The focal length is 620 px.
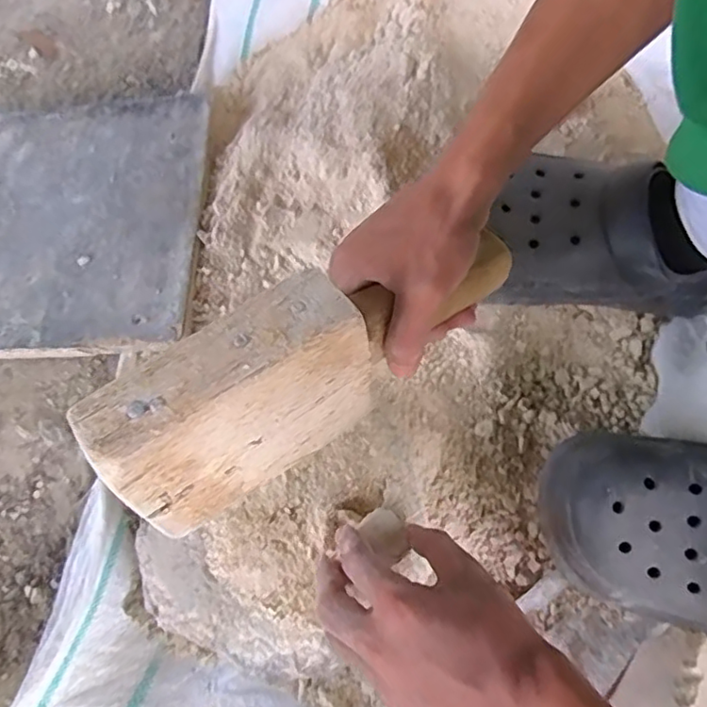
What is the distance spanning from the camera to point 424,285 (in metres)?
0.325

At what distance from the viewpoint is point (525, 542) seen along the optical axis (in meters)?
0.447

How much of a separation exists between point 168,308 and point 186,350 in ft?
0.707

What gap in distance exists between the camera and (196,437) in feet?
0.939

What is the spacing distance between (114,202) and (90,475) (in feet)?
0.771

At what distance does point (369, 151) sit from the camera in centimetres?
49.2

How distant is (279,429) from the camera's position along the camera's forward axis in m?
0.330

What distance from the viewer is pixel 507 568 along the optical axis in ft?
1.450

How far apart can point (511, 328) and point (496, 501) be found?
0.440ft

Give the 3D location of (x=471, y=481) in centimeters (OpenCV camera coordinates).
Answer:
(8.8, 9.5, 45.7)

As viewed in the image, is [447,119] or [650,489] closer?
[650,489]

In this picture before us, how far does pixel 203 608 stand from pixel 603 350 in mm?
359

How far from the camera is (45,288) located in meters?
0.522

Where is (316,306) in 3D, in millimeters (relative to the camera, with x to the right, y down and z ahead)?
(-18, -23, 305)

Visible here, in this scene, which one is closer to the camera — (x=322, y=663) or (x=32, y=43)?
(x=322, y=663)

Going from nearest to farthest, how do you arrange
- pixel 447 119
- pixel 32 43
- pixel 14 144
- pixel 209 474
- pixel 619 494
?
pixel 209 474
pixel 619 494
pixel 447 119
pixel 14 144
pixel 32 43

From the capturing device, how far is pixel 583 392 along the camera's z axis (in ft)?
1.595

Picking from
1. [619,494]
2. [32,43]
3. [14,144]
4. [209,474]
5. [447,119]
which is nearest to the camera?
[209,474]

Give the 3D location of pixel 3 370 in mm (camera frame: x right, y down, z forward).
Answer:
(-301, 15, 530)

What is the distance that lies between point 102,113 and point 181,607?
0.442m

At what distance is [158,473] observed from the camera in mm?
288

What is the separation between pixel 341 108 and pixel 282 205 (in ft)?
0.318

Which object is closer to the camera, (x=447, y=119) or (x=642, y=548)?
(x=642, y=548)
